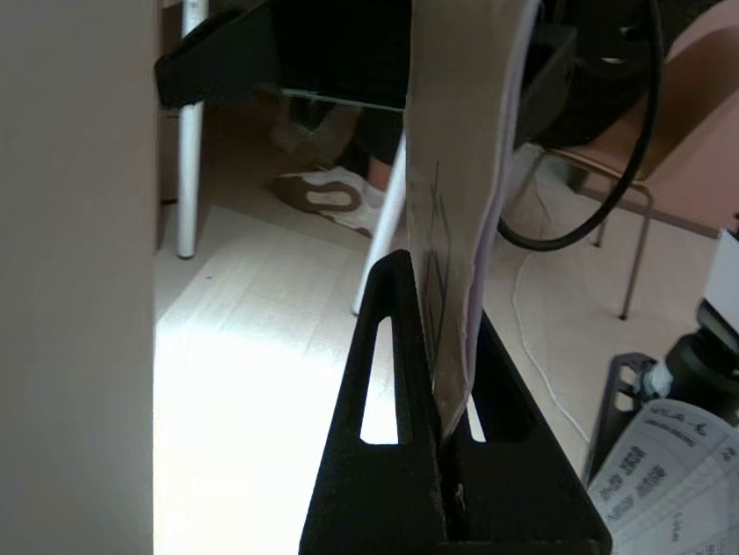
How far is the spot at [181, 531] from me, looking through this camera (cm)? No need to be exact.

Roughly 91 cm.

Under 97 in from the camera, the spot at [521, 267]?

Yep.

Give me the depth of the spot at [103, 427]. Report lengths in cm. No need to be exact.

Roughly 49 cm.

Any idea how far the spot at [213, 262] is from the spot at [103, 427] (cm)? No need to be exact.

Roughly 95 cm.

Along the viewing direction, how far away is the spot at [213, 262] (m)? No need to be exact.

Roughly 1.41 m.

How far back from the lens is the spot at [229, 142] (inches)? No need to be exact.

Roughly 73 in.

